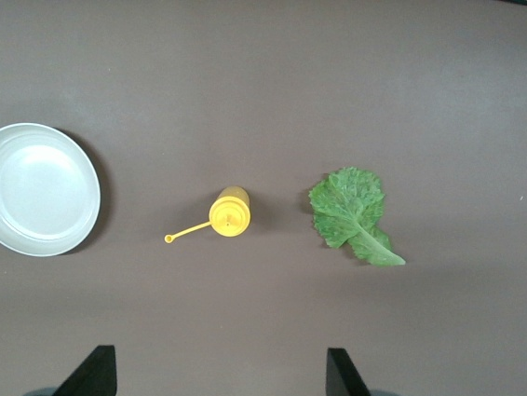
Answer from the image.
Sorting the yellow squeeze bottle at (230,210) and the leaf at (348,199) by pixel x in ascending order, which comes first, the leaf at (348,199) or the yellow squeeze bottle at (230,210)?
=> the yellow squeeze bottle
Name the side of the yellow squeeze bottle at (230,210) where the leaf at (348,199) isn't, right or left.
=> left
